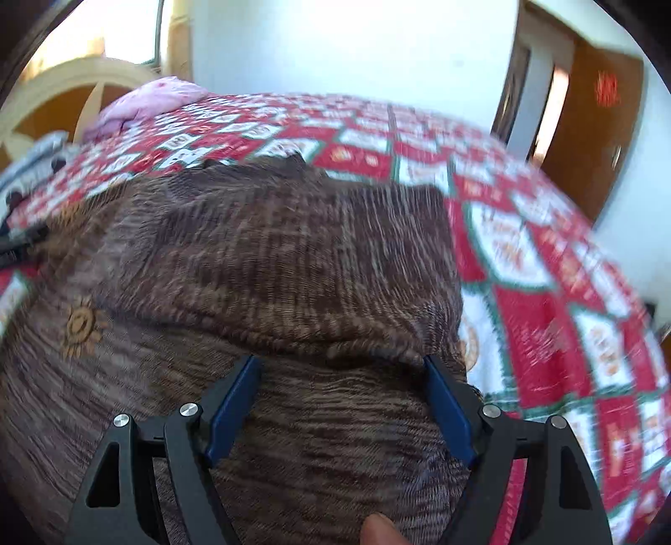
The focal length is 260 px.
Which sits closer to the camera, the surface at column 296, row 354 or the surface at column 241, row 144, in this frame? It's the surface at column 296, row 354.
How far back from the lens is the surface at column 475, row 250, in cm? Close to 19.3 centimeters.
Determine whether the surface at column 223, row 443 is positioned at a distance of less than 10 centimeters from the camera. Yes.
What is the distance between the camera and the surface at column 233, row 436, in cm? Estimated at 7.0 centimeters.
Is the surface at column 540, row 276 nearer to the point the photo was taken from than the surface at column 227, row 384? No.
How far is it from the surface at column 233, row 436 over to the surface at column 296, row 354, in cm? Looks like 5.3 centimeters.
